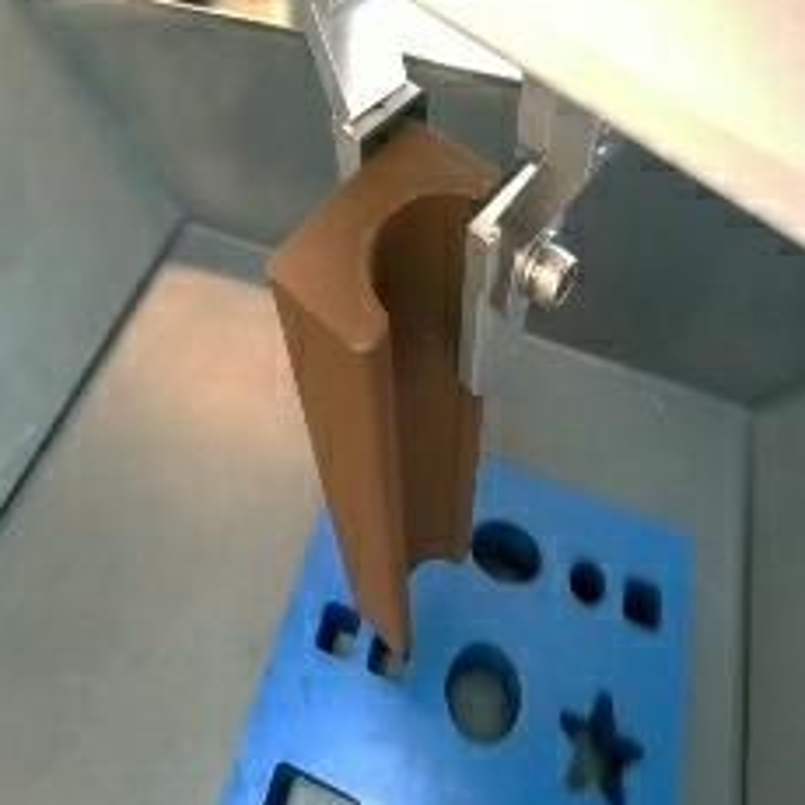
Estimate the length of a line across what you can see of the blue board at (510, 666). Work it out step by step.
Actual size ≈ 23.7 cm
Edge pixels: (271, 666), (684, 666)
Size in pixels = 684 − 271 = 413 px
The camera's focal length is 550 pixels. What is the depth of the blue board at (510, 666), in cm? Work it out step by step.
Distance = focal length × actual size / size in pixels = 550 × 23.7 / 413 = 31.6 cm
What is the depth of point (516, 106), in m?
0.376
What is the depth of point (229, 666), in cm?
36.6
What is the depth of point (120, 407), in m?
0.454
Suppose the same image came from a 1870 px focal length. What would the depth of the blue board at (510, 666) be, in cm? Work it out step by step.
Distance = focal length × actual size / size in pixels = 1870 × 23.7 / 413 = 107.3 cm
